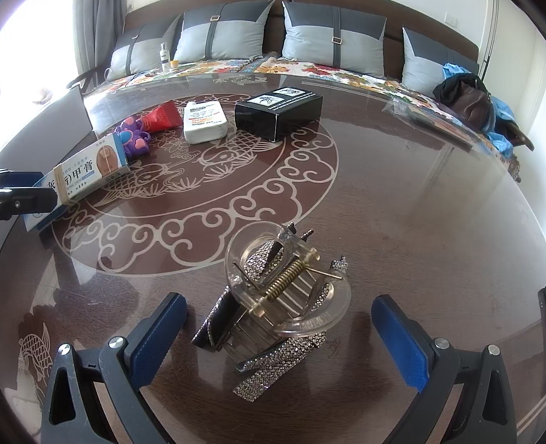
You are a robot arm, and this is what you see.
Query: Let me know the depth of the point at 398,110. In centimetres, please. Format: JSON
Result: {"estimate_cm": 33.4}
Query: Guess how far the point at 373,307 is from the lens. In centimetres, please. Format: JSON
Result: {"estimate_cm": 10.5}
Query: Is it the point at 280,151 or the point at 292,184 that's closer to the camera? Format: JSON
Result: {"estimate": "point at 292,184"}
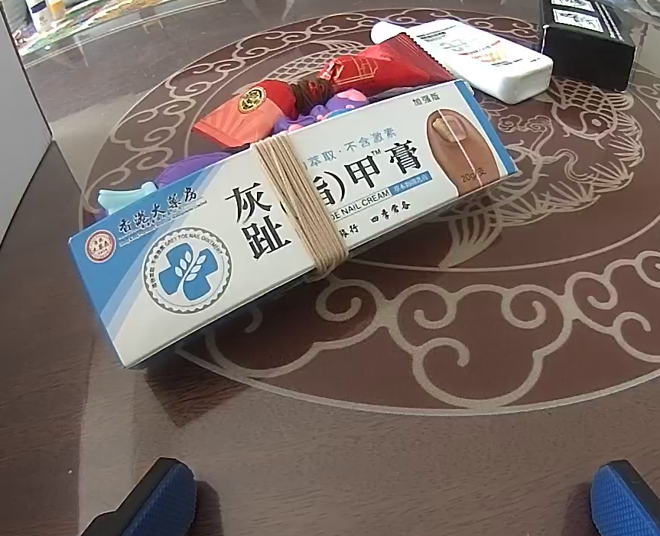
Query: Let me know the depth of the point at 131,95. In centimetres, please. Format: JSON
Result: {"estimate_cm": 27.9}
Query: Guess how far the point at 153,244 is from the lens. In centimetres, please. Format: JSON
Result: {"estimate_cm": 12.3}
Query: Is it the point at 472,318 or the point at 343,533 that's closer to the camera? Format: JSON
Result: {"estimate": "point at 343,533"}
